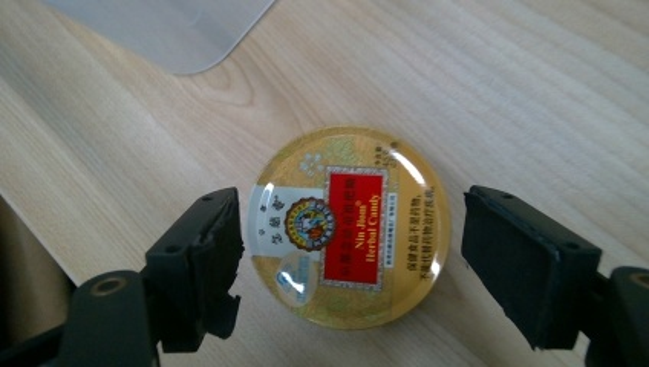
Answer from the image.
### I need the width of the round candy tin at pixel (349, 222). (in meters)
0.068

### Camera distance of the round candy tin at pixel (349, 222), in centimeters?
11.2

